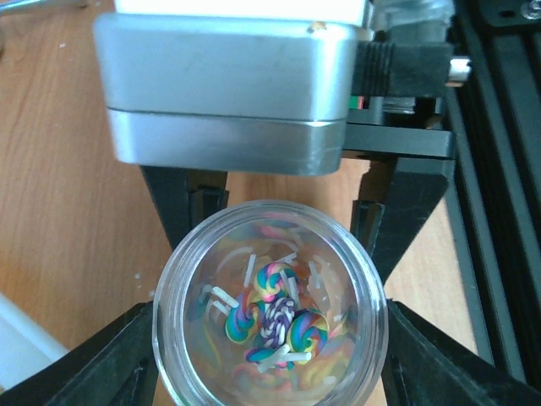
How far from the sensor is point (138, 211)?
229mm

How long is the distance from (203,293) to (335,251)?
0.156 feet

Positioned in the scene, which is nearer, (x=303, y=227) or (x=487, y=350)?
(x=303, y=227)

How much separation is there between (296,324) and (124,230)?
0.16 meters

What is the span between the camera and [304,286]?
0.12 m

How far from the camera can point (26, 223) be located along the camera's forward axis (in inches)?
9.10

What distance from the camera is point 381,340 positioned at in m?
0.09

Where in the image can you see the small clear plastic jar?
(170, 339)

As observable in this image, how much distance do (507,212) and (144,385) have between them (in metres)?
0.24

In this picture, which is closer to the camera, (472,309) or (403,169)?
(403,169)

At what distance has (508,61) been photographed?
0.798 feet

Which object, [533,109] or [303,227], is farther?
[533,109]

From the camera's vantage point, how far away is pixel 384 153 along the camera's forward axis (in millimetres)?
110

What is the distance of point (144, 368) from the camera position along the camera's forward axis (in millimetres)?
83

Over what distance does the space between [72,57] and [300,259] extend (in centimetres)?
26.6

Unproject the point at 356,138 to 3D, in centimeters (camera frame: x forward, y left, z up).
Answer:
(10.9, -2.9, 2.2)

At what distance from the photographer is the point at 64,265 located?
222 millimetres

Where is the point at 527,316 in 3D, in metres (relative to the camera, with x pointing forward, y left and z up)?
(0.202, -0.161, -0.069)
